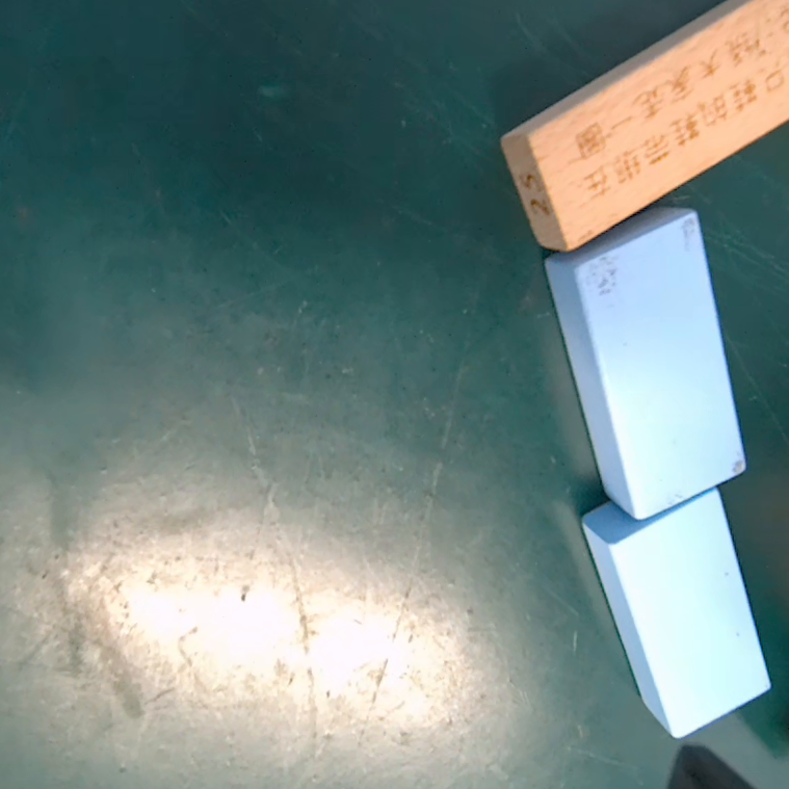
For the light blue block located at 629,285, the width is 0.032 metres.
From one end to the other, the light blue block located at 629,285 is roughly 0.063 metres.
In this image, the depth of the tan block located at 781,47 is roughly 0.140 metres.
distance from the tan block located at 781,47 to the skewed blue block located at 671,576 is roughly 0.112 metres
